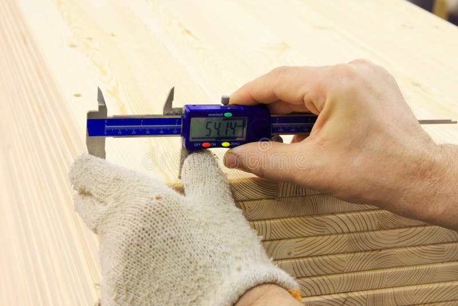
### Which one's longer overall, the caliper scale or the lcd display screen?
the caliper scale

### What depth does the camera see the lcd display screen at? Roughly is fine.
about 24 inches

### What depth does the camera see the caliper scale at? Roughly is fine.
about 23 inches

